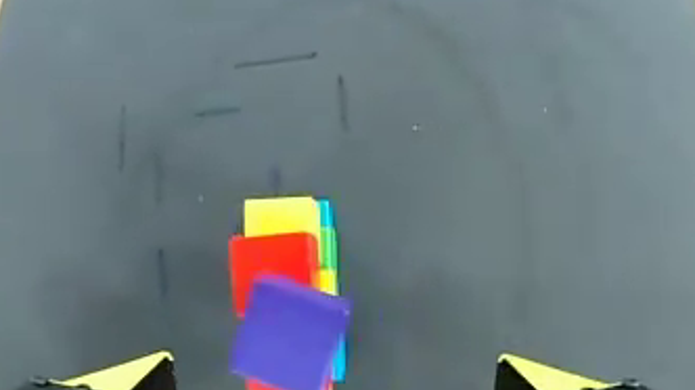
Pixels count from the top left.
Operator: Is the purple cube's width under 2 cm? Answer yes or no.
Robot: No
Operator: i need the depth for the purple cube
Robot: 14.3 cm
